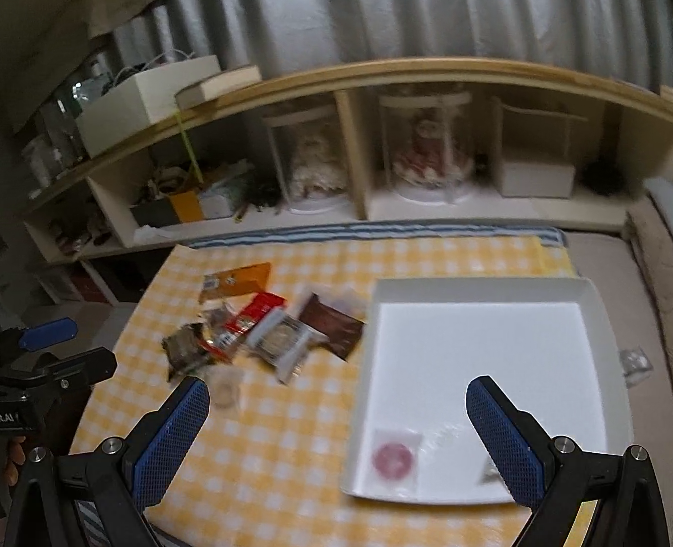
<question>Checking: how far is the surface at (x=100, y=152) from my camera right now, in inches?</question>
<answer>roughly 21.2 inches</answer>
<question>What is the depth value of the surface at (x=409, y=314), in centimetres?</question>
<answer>roughly 40.4 centimetres</answer>
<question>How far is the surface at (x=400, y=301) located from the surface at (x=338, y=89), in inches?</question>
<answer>roughly 12.8 inches</answer>
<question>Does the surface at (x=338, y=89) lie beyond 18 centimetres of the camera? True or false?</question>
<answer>true</answer>
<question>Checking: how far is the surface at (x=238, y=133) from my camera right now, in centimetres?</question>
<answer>roughly 75.4 centimetres</answer>
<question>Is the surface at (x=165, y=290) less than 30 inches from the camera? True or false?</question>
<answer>true</answer>
